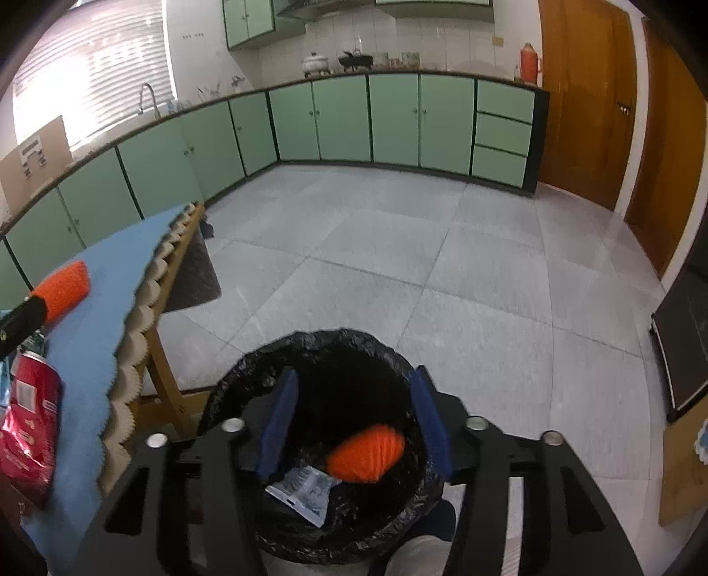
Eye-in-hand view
Tell which is farther away: the surface at (350,315) or the black bag at (336,341). -> surface at (350,315)
Estimate the distance from the camera to the surface at (376,70). Answer in millimeters. Just the number. -> 1343
Work out whether the surface at (404,146) or the surface at (259,165) is the more distant one. -> surface at (259,165)
Estimate how far from the lens the surface at (434,283) is. Answer in millimeters. Just the number. -> 951
Which is closest to the camera between the surface at (228,286) and the surface at (470,352)? -> surface at (470,352)
Quick check: how far is the black bag at (336,341) from the surface at (259,165) in millimeters? Just the number. -> 2181
